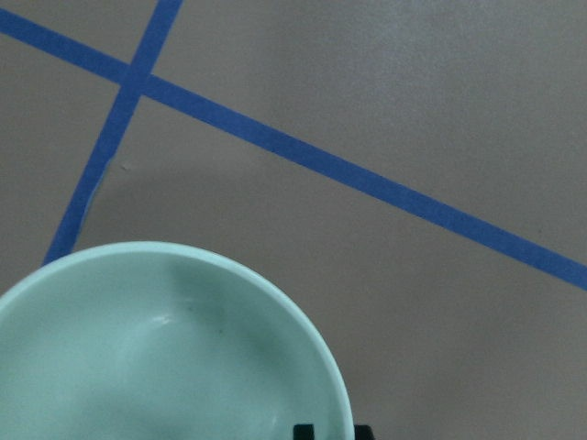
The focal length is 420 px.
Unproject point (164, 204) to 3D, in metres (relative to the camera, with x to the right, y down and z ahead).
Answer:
(-0.058, -0.006, 0.189)

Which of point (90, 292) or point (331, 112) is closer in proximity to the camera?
point (90, 292)

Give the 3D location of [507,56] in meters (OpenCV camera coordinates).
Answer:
(0.094, -0.072, 0.186)

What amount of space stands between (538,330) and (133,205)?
0.626 feet

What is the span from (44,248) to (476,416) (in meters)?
0.210

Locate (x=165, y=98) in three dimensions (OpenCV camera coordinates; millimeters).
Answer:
(-57, -53, 188)

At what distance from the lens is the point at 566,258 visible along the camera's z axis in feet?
0.621

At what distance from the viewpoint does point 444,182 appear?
18.8cm

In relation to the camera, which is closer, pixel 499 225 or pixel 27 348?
pixel 27 348

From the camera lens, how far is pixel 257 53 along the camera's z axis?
0.187 meters

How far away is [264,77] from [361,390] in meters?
0.147

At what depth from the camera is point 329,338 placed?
0.191 meters

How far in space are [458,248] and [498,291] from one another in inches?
1.04

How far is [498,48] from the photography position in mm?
186

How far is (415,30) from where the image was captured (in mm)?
186

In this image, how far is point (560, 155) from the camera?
0.188 meters

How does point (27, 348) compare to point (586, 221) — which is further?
point (586, 221)

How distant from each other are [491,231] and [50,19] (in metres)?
0.217

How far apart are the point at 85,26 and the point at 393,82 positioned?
0.455ft

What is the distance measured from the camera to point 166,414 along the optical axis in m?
0.184

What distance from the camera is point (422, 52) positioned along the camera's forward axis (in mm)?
187
